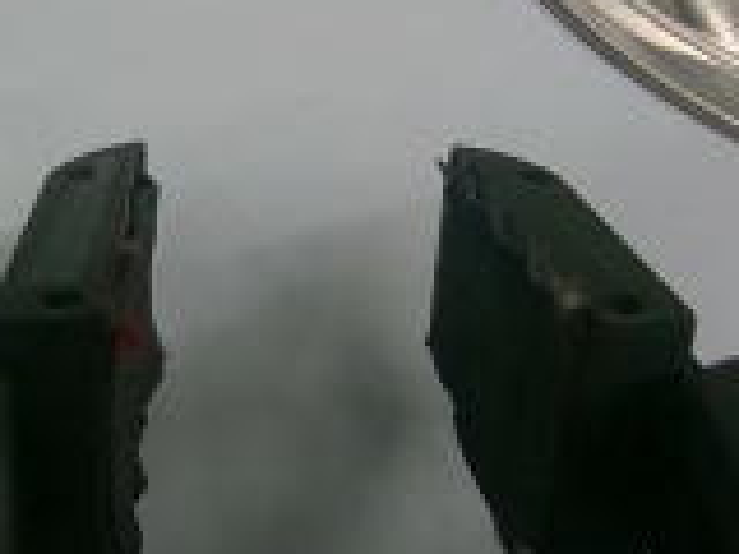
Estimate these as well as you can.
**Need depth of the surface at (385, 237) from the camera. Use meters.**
Around 0.130 m.

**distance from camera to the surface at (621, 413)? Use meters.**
Around 0.072 m.

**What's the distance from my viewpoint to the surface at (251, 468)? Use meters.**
Around 0.112 m.

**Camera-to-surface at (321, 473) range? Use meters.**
Around 0.113 m.

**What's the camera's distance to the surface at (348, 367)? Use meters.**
Around 0.120 m.

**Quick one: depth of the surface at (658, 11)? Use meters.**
Around 0.150 m.

